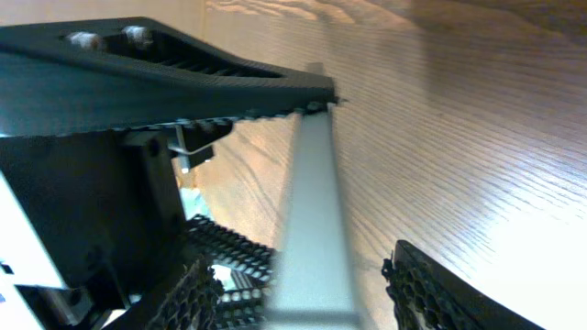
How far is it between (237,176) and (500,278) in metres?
0.416

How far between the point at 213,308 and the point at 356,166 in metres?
0.198

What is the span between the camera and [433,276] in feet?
0.239

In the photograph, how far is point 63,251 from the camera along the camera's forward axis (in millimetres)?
80

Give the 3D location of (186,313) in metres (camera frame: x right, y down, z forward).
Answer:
(-0.025, 0.037, 0.072)

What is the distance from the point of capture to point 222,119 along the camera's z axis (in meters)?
0.071

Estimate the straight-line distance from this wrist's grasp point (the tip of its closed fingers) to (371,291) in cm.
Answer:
19.8

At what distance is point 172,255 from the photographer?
0.133 meters

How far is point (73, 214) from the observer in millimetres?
83

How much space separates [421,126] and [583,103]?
8.5 cm

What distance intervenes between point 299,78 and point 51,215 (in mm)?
73

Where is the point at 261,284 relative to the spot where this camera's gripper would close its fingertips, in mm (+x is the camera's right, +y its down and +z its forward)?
(-12, 16, 30)

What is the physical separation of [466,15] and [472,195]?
0.110 m

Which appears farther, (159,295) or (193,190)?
(193,190)

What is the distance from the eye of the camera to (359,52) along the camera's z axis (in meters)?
0.257

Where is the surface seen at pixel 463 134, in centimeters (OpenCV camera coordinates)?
(10.8, -1.8, 18.5)

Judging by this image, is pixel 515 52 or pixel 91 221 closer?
pixel 91 221

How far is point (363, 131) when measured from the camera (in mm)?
258

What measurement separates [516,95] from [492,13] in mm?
50

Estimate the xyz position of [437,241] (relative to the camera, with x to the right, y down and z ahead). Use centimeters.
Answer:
(10.2, 5.4, 20.4)

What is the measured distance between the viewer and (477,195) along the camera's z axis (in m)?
0.180

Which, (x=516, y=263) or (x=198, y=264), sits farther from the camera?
(x=516, y=263)

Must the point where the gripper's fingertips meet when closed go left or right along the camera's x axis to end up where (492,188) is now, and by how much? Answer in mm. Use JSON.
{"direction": "right", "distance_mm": 118}

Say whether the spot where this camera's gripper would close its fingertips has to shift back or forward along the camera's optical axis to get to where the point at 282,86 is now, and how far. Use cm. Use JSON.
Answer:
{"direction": "back", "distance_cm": 2.4}

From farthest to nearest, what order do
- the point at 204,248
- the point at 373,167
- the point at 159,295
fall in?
the point at 373,167 > the point at 204,248 > the point at 159,295

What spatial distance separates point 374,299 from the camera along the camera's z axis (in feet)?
0.847

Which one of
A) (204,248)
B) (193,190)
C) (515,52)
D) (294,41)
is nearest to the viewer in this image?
(204,248)
